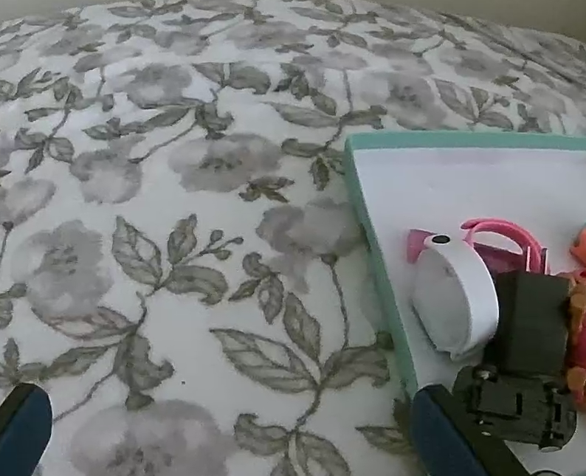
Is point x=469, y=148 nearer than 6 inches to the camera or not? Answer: no
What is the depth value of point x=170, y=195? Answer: Around 11 inches.
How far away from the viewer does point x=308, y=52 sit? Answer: About 16 inches from the camera.
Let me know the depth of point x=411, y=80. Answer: Estimated at 14 inches.
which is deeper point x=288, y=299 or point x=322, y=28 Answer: That's point x=322, y=28.
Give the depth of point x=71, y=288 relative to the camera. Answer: That's 9 inches.
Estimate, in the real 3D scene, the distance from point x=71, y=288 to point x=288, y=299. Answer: Roughly 5 inches in a straight line.
